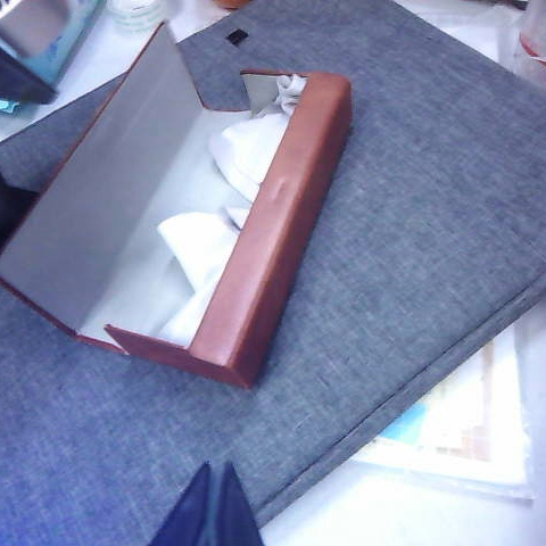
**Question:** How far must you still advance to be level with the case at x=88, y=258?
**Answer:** Something like 15.3 centimeters.

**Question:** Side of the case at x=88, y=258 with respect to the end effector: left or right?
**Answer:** Confirmed: left.

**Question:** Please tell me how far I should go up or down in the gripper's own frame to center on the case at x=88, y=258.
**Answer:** It's 4.4 centimeters down in the gripper's frame.

